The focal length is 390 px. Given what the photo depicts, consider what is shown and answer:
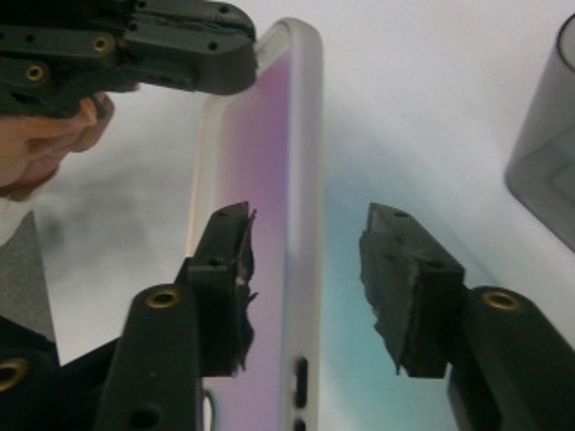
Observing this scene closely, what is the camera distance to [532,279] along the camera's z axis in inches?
8.11

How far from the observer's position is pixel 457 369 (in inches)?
2.84

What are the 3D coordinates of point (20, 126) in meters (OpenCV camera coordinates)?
(-0.106, -0.035, 0.149)

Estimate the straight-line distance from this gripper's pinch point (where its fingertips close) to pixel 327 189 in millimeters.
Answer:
151

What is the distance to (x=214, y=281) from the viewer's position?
7.3 cm

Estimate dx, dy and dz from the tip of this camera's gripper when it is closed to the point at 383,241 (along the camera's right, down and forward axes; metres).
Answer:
(0.019, 0.000, -0.022)

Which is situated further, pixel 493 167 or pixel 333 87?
pixel 333 87

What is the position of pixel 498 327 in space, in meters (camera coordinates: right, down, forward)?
(0.033, 0.018, 0.063)

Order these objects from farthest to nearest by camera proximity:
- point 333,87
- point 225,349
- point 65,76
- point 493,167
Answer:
point 333,87
point 493,167
point 65,76
point 225,349

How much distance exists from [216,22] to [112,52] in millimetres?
34

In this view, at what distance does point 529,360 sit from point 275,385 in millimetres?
52

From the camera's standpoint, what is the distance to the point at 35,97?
12.4cm

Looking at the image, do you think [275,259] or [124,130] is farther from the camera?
[124,130]

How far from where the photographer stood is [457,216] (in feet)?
0.754

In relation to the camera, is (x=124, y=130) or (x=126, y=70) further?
(x=124, y=130)

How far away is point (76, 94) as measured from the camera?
0.419ft

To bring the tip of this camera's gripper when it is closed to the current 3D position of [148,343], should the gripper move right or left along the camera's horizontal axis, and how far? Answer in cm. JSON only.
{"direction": "left", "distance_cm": 2.5}

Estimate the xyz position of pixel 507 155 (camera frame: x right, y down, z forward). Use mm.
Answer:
(131, -36, 238)

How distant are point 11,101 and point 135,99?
0.242m

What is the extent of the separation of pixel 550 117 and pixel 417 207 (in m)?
0.087

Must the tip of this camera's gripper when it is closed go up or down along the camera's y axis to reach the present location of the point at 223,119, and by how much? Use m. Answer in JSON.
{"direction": "up", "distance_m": 0.044}

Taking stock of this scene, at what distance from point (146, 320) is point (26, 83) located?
0.097 m

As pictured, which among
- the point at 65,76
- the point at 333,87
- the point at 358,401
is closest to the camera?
the point at 65,76

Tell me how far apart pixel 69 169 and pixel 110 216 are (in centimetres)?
7.9

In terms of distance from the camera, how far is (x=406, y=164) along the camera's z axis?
253 millimetres

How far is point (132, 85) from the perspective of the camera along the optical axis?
0.132 m

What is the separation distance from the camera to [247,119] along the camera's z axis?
133 millimetres
